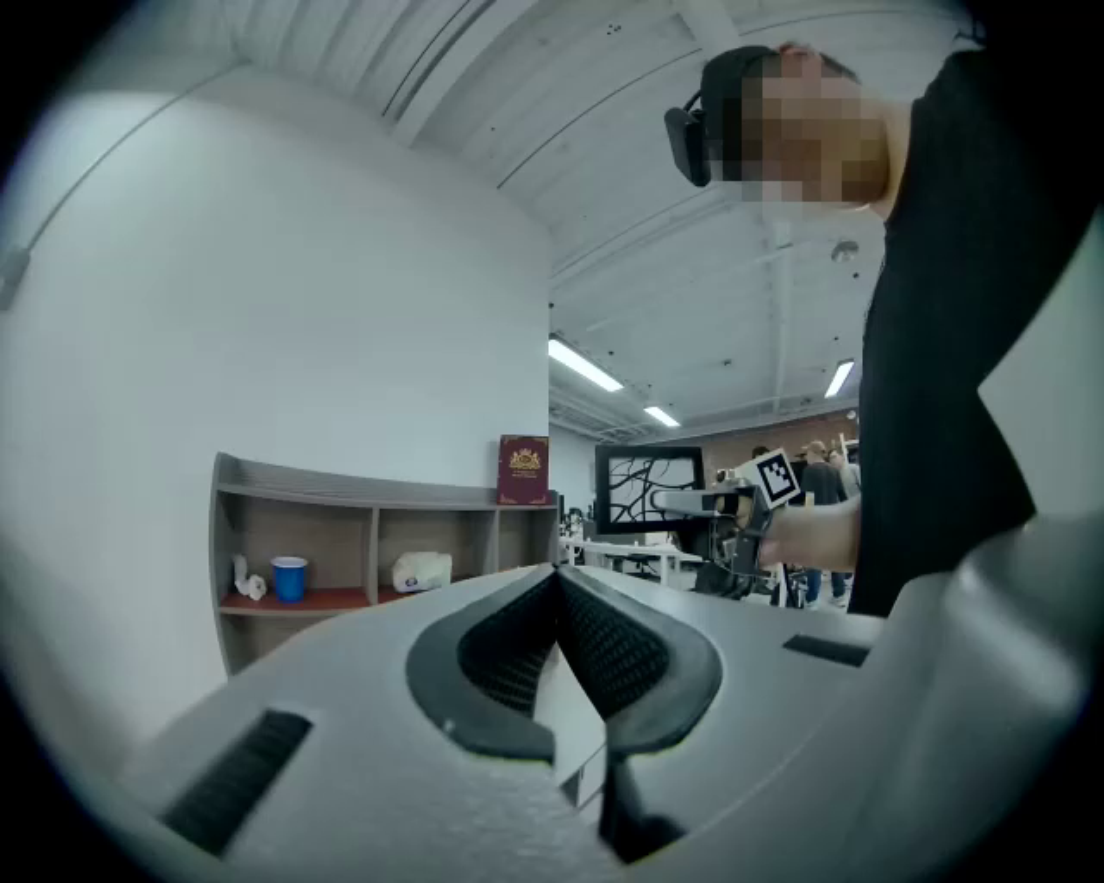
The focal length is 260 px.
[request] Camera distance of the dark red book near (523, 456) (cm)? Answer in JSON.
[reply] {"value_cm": 83.4}
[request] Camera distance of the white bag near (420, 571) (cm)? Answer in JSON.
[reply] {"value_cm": 52.4}
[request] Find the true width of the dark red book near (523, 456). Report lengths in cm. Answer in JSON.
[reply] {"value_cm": 15.5}
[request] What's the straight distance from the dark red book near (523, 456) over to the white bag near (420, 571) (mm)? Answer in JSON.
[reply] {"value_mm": 451}
